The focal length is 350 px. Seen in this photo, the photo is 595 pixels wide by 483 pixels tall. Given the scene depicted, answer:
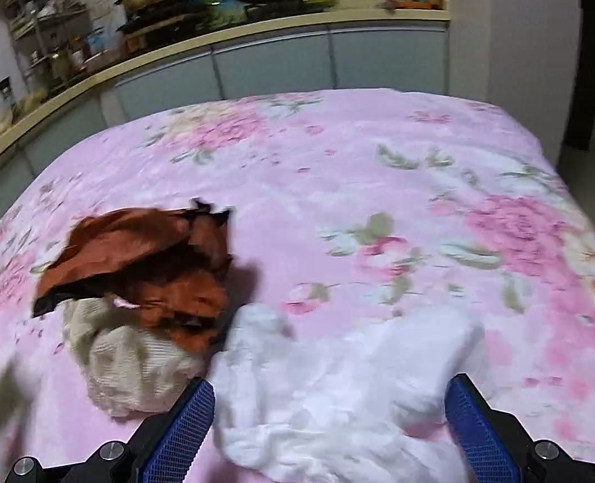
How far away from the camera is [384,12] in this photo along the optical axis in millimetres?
875

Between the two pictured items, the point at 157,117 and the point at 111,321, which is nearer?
the point at 111,321

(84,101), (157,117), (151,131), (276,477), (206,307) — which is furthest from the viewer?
(84,101)

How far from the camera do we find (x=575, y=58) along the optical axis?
0.649m

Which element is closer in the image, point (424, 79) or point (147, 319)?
point (147, 319)

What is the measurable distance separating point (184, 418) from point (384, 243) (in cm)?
13.4

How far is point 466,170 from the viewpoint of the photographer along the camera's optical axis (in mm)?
230

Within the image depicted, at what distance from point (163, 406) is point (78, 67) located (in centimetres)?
155.5

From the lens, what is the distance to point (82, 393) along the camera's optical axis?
14.2 centimetres

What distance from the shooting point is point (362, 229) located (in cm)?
19.5

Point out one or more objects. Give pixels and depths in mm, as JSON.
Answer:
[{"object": "rust-brown paper wad", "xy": [149, 272], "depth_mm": 120}, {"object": "cream netted rag", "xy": [132, 367], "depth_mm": 109}, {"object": "white crumpled tissue", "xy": [350, 412], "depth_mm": 102}]

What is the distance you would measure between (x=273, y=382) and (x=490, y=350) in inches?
3.51

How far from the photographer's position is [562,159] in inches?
60.42

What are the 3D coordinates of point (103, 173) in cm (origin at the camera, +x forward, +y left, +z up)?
(34.9, 22.3, 8.5)

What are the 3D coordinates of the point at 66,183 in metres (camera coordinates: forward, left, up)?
(0.358, 0.290, 0.083)

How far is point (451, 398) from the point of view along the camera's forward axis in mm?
97

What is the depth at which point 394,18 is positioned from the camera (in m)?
0.885

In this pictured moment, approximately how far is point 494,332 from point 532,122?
1.001m
